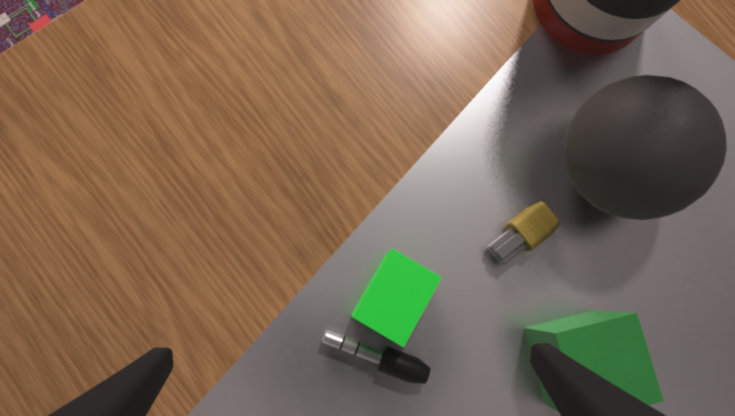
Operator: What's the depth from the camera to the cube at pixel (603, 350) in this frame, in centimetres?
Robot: 21.9
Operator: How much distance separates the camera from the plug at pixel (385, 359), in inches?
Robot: 9.4
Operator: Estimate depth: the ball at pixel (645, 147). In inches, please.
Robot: 8.3
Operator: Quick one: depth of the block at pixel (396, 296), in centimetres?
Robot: 23.0
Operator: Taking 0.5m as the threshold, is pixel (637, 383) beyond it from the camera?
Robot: No
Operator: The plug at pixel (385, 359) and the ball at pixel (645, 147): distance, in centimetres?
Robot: 14.5
